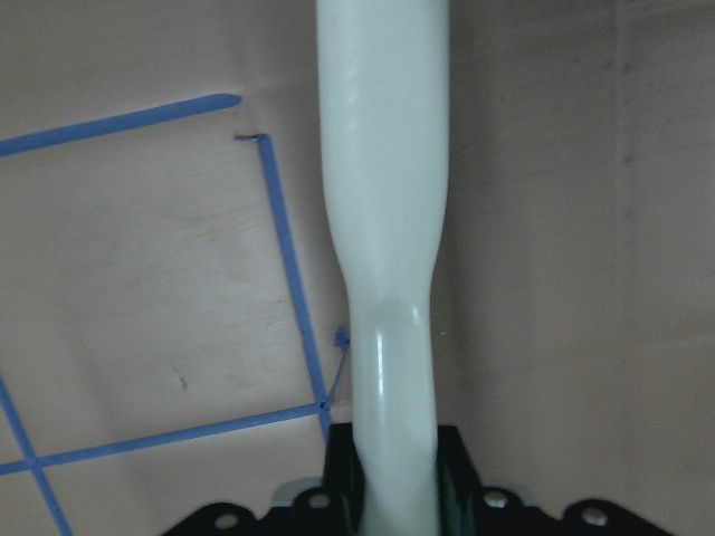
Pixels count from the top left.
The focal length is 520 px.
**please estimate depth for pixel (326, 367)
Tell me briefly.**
The camera is 40.5cm from pixel (326, 367).

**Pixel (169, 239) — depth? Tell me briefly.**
About 36.9cm from the camera.

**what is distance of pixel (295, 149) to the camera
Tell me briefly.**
Around 35.3cm.

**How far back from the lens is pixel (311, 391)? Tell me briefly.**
Pixel (311, 391) sits about 41.1cm away.

